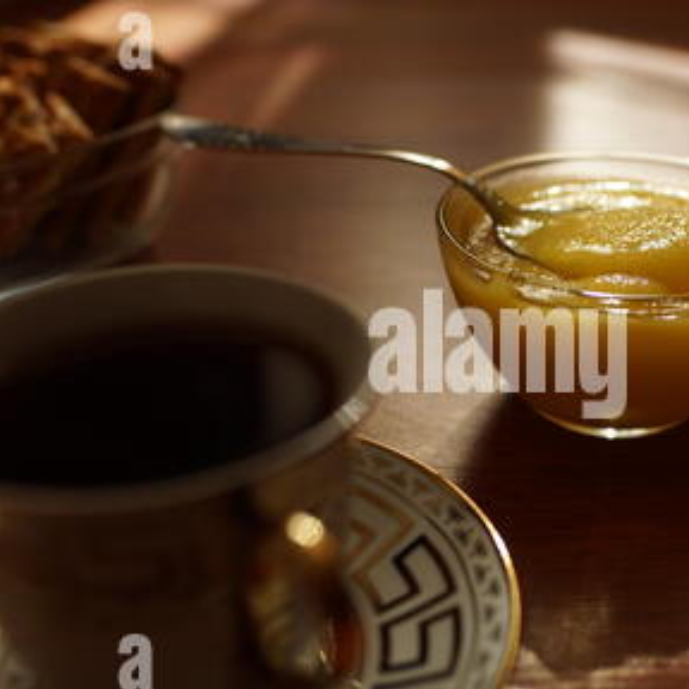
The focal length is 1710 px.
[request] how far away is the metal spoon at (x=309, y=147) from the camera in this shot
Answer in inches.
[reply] around 20.1in
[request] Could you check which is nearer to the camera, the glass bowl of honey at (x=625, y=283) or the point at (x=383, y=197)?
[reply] the glass bowl of honey at (x=625, y=283)
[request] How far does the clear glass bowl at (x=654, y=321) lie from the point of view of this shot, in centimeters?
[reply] around 42.9cm
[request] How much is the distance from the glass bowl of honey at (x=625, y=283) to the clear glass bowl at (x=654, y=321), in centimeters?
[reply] around 2.0cm
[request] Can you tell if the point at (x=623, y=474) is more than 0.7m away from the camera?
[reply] no
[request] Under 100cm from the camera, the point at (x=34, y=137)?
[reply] yes
